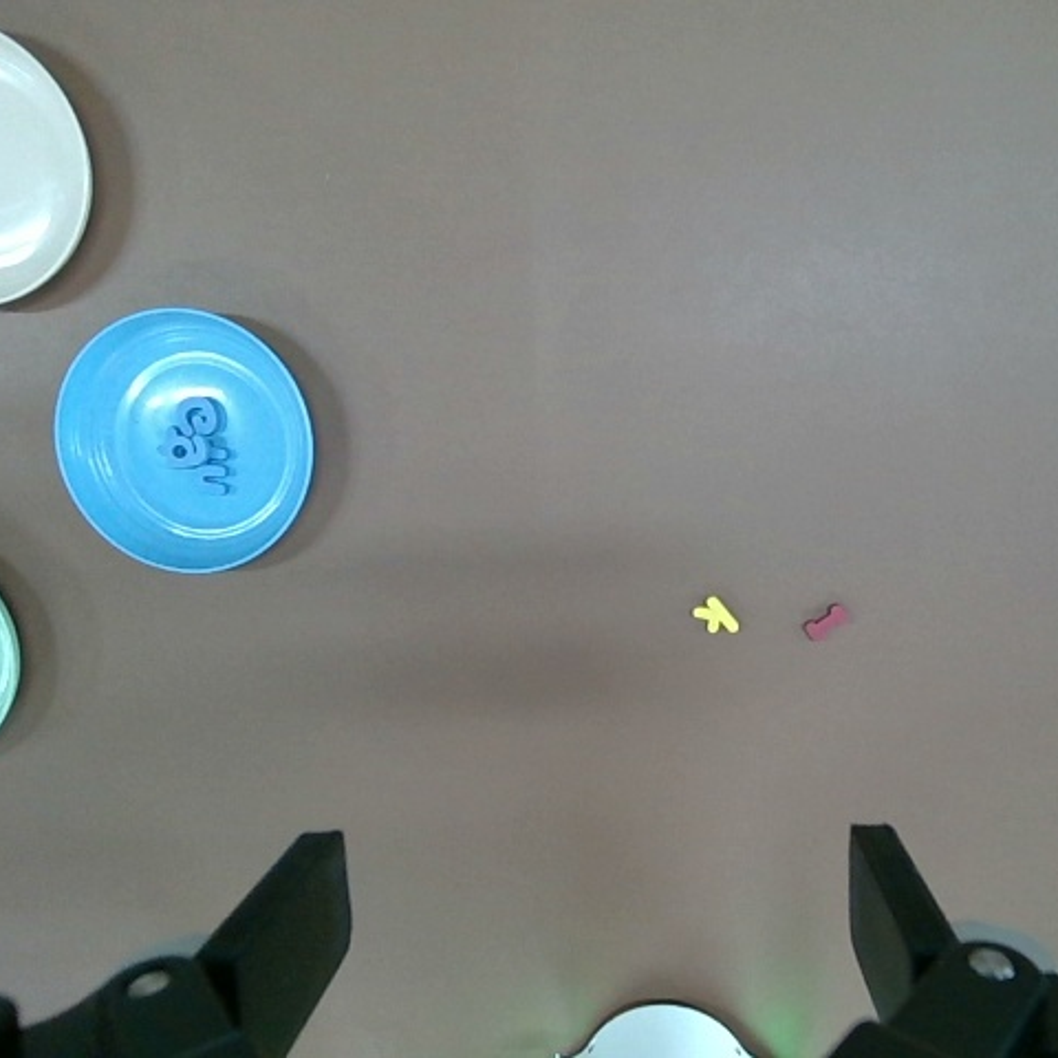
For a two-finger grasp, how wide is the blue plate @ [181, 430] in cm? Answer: 19.5cm
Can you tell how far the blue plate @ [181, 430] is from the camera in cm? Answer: 64.8cm
